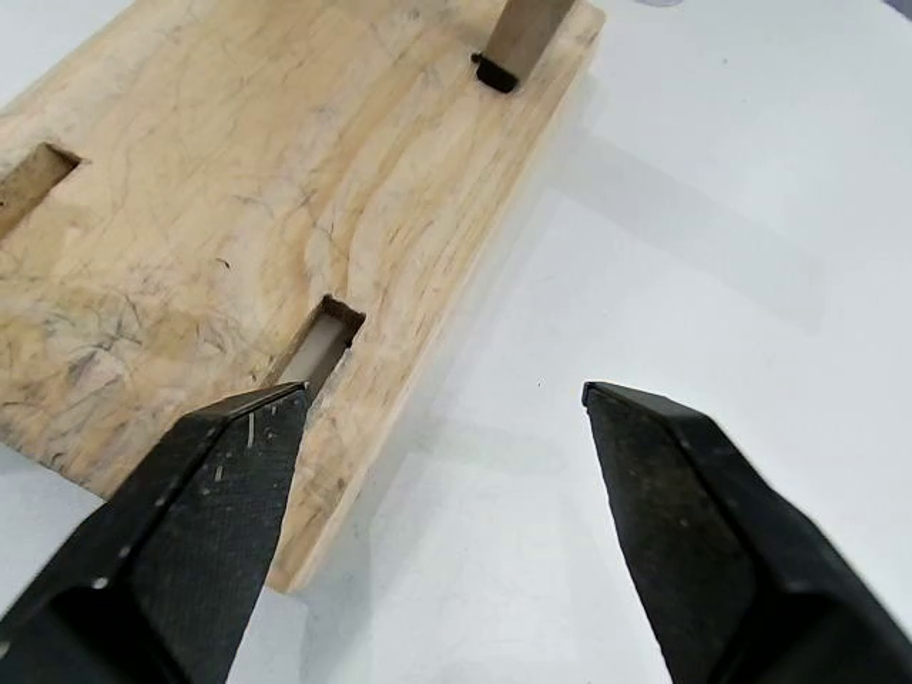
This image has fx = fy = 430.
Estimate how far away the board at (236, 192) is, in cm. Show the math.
True size ≈ 14.8 cm
Opposite edges: (36, 85), (449, 306)
Size in pixels = √((449 - 36)² + (306 - 85)²) = 468 px
Distance from the camera = focal length × true size / size in pixels = 430 × 14.8 / 468 = 13.6 cm
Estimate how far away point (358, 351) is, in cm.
12.5
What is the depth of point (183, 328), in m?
0.117
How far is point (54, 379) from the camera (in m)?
0.108
